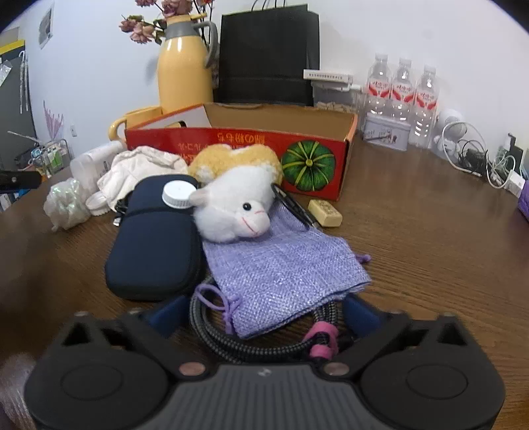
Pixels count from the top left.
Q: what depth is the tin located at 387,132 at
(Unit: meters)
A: Roughly 0.459m from the viewpoint.
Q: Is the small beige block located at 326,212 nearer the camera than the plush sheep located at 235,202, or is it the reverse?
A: Closer: the plush sheep
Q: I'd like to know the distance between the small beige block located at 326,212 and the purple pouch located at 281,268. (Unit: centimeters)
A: roughly 9.4cm
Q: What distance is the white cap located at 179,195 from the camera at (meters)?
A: Close to 0.192m.
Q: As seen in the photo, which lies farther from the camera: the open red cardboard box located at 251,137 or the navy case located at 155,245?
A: The open red cardboard box, it's more distant.
